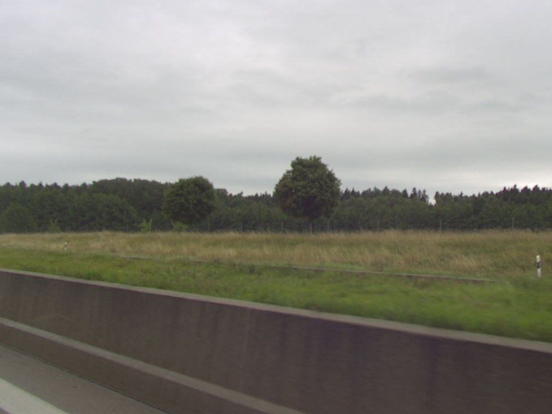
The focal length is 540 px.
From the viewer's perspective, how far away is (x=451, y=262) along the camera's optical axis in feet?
89.6

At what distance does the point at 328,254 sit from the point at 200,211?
36788 mm

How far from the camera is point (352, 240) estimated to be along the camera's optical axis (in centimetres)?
3680

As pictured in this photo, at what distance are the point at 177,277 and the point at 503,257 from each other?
2284cm

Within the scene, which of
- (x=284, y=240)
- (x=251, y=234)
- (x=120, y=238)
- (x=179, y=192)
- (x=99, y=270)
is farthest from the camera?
(x=179, y=192)

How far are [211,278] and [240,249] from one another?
3607 centimetres

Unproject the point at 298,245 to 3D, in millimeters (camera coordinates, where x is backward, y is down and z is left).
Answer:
(-39944, 2743, -1703)

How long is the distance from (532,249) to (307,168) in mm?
28817

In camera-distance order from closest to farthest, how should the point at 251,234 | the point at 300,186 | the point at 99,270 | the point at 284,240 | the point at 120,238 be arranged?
the point at 99,270, the point at 284,240, the point at 251,234, the point at 300,186, the point at 120,238

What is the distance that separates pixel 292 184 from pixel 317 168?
313 cm

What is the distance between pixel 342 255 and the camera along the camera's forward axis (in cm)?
3420

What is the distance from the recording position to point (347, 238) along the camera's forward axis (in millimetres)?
38568

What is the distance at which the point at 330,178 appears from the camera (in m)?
53.0

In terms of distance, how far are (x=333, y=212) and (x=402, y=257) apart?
897 inches

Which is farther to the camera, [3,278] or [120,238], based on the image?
[120,238]

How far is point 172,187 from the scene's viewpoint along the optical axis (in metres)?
70.3

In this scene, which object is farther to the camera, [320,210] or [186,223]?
[186,223]

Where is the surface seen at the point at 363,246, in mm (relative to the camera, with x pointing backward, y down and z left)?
(-35578, 2555, -5870)

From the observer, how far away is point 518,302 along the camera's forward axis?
432cm

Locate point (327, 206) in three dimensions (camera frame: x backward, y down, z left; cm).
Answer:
(-5389, -10, -525)

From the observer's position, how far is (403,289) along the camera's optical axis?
5.31 m

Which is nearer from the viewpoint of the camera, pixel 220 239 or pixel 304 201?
pixel 220 239

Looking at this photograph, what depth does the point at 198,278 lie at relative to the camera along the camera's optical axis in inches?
295
